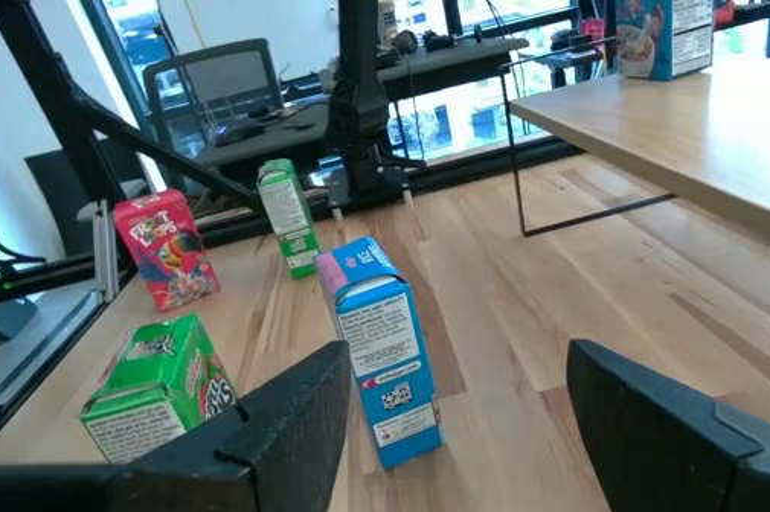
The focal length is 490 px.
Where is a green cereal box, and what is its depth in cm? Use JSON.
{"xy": [284, 204], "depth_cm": 54.1}
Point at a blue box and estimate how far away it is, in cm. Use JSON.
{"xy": [664, 28], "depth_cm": 39.4}
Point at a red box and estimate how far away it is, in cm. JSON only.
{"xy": [153, 218], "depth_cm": 54.5}
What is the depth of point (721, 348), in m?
0.335
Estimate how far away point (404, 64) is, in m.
1.117
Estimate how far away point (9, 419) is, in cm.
44.9
